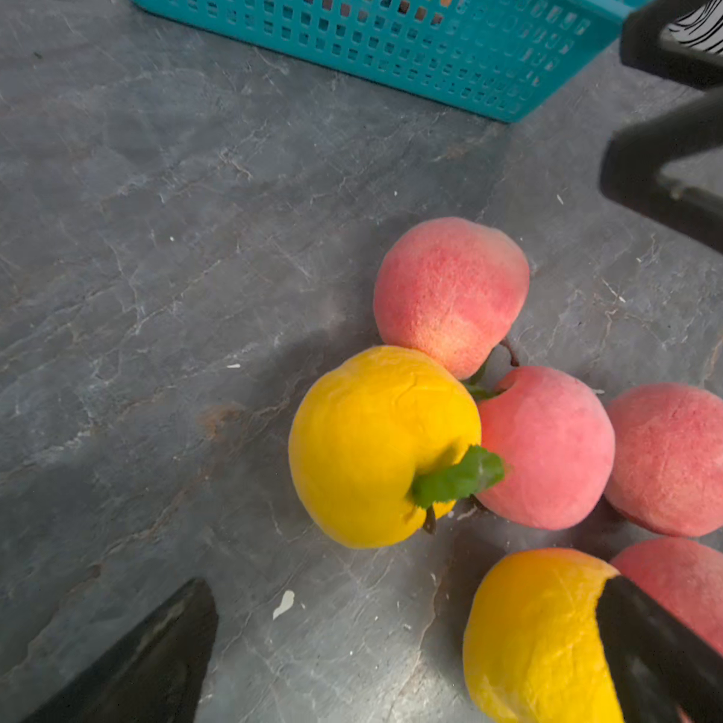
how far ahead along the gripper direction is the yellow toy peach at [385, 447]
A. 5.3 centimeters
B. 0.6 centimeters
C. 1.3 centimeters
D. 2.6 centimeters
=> A
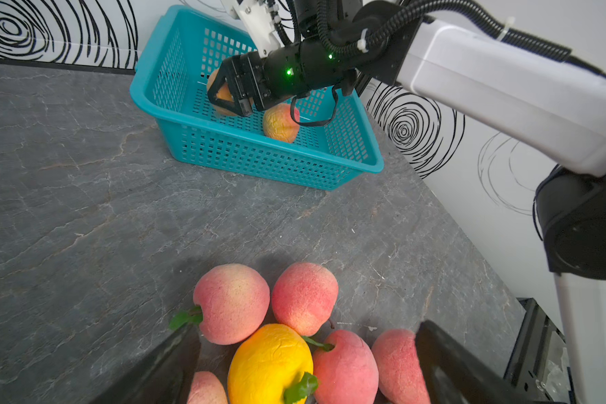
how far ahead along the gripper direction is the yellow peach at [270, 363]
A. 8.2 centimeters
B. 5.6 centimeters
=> B
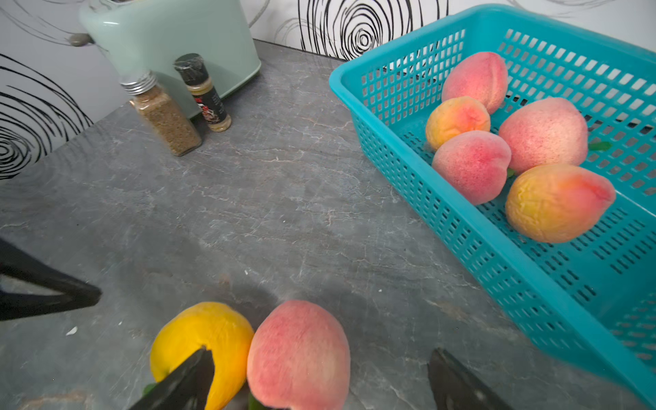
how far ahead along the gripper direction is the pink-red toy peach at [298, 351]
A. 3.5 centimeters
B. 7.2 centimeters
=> A
